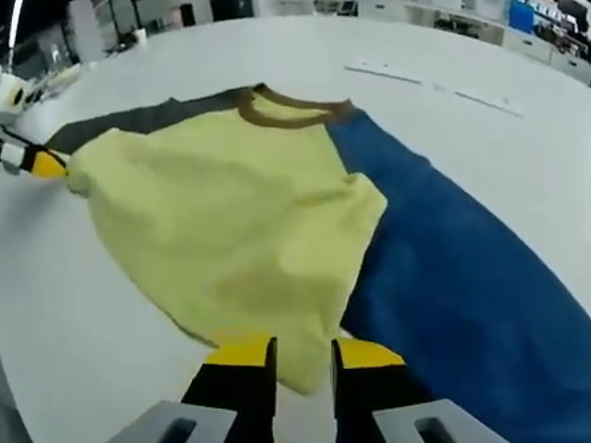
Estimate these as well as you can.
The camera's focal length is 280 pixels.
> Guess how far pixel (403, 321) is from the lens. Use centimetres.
13.2 centimetres.
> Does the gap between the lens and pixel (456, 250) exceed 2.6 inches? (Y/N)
Y.
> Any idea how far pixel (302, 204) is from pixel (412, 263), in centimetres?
7.9 centimetres.
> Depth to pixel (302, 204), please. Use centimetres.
18.2 centimetres.
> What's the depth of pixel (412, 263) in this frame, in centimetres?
15.4 centimetres.
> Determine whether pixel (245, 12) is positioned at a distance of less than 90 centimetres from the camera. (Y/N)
N.
